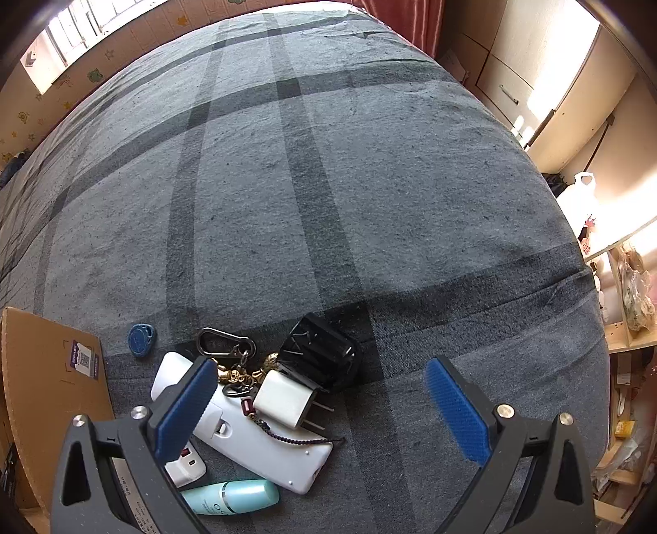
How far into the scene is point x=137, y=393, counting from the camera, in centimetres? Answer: ~15.3 cm.
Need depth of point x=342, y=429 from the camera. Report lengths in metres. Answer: ~0.141 m.
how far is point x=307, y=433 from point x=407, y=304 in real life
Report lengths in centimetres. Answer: ~10.5 cm.
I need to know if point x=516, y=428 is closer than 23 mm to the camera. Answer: No.
